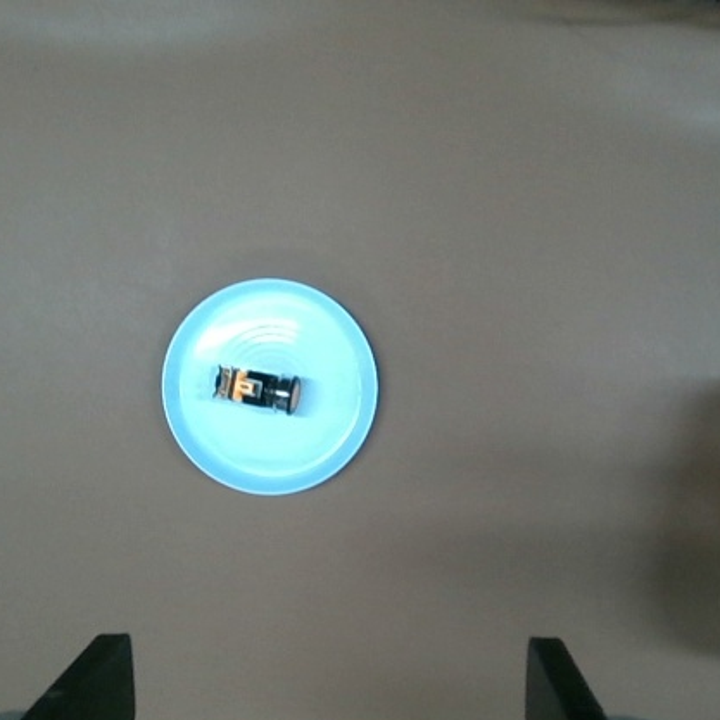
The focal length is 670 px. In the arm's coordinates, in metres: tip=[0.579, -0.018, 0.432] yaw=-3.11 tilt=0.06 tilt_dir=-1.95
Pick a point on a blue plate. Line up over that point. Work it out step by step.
Blue plate: at (330, 432)
Going straight down, the gripper lands at: (349, 475)
Error right in the picture ≈ -0.016 m
Error up in the picture ≈ 0.040 m
Picture right, in the arm's axes = (cos(yaw), sin(yaw)) = (cos(-3.11), sin(-3.11)) = (-1.000, -0.032)
Picture up, in the arm's axes = (-sin(yaw), cos(yaw)) = (0.032, -1.000)
Move = error right × picture right + error up × picture up = -0.016 × (-1.000, -0.032) + 0.040 × (0.032, -1.000) = (0.017, -0.039) m
New position = tip + move = (0.579, -0.018) + (0.017, -0.039) = (0.596, -0.057) m
Length of the move = √(0.017² + (-0.039)²) = 0.043 m
Lined up to begin with (within 0.02 m)? 0.043 ≥ 0.02, so no
